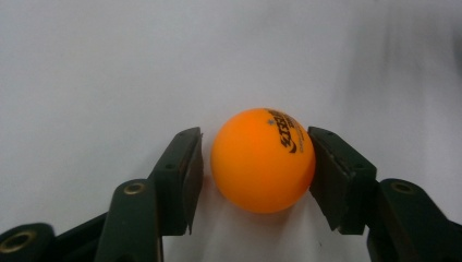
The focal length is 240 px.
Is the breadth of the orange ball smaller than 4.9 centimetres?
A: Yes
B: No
A

